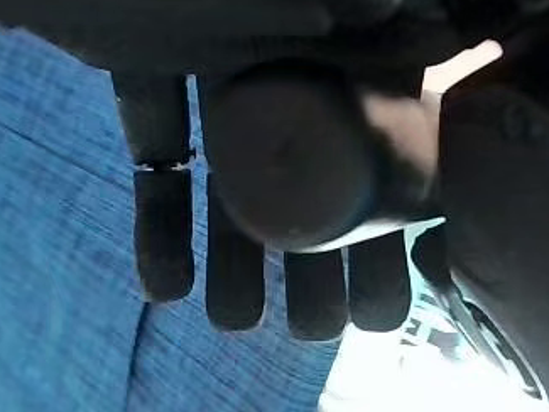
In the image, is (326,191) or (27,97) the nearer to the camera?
(326,191)

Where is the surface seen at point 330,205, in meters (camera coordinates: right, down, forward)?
(0.008, 0.000, 0.076)

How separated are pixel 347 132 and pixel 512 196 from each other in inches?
0.95

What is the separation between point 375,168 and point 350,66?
14mm

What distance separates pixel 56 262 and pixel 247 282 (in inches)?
9.54

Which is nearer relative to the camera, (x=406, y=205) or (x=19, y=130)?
(x=406, y=205)

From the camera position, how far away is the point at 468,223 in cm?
7.9

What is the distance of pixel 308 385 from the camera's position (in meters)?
0.232

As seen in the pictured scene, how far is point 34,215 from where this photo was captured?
0.352 meters

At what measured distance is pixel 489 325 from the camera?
0.287ft

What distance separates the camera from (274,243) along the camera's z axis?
0.084 meters

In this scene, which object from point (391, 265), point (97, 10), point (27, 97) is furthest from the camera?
point (27, 97)

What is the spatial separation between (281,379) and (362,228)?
7.02 inches

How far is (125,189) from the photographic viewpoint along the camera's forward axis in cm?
30.1

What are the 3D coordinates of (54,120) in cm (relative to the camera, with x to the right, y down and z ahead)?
(-14.4, -5.6, 34.5)

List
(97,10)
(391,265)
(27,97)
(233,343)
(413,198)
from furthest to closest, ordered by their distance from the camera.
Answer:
(27,97)
(233,343)
(391,265)
(413,198)
(97,10)

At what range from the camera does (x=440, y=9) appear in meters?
0.066

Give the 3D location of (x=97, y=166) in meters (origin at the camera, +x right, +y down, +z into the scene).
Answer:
(-0.108, -0.024, 0.318)

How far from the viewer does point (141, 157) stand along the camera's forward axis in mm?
151

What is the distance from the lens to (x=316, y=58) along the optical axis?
2.86 inches

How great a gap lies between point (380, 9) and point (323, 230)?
32 millimetres

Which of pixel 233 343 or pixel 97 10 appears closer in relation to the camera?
pixel 97 10

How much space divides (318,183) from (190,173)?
0.084 m
